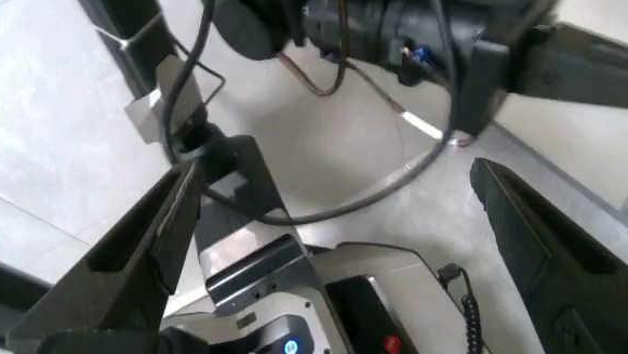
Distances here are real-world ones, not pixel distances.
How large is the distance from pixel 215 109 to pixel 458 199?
631 millimetres

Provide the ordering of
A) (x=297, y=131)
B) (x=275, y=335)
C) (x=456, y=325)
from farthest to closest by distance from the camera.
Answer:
(x=297, y=131), (x=456, y=325), (x=275, y=335)

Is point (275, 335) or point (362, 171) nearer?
point (275, 335)

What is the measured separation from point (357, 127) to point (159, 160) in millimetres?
462

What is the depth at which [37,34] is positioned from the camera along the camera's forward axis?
512mm

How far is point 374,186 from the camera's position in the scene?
1031 millimetres

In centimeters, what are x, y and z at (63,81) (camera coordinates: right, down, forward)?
(-40.3, -15.3, 56.3)

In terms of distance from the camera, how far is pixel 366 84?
0.81 metres

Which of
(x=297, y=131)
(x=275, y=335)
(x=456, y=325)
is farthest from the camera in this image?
(x=297, y=131)

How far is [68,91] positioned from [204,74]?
22.6 cm

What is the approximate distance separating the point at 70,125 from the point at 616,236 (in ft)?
3.52

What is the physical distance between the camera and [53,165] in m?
0.63

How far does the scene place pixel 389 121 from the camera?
2.966ft

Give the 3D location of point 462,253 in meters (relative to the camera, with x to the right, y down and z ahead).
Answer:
(0.348, 0.181, 0.828)

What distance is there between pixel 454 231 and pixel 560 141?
0.30 metres

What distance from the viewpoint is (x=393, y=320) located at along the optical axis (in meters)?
0.62

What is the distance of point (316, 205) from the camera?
1.03 metres

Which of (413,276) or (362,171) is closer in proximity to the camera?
(413,276)

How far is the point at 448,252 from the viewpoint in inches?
33.28

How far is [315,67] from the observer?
0.74m

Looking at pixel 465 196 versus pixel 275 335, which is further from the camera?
pixel 465 196

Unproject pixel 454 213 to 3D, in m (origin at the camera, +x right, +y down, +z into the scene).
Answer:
(0.354, 0.093, 0.888)

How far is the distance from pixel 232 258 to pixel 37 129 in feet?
1.37
